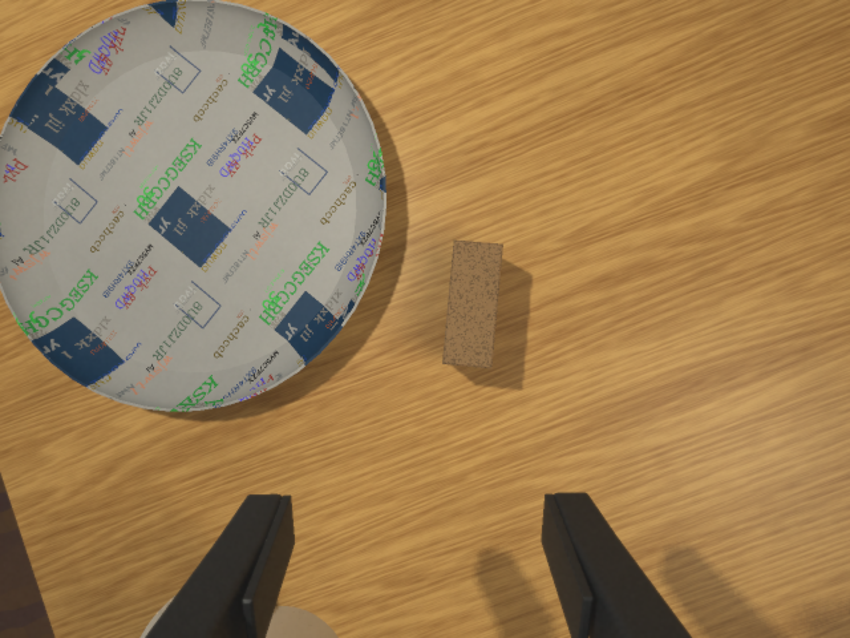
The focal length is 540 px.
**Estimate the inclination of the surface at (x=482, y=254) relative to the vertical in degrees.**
90

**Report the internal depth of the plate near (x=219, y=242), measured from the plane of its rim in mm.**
16

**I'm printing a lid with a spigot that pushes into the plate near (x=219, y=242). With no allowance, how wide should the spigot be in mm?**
205

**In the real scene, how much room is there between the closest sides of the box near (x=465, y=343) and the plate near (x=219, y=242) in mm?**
35

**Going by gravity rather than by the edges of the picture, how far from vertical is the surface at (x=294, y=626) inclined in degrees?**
0

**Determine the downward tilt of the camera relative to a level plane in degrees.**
85

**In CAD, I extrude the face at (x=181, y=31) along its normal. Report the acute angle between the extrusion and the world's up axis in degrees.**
38

